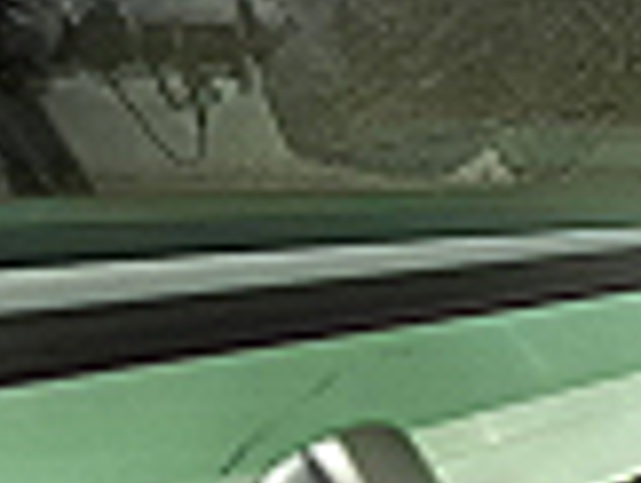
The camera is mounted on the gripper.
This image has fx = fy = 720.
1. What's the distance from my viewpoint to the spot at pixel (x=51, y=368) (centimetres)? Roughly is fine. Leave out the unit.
13
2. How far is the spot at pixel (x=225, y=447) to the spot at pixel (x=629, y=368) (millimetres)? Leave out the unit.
112
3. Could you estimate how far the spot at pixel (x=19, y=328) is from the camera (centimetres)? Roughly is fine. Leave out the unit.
13
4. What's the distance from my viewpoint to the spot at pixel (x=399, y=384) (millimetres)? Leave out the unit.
159
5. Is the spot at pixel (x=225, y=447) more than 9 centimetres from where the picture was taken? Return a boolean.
true
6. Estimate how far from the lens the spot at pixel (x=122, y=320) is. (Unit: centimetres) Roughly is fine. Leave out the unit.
14
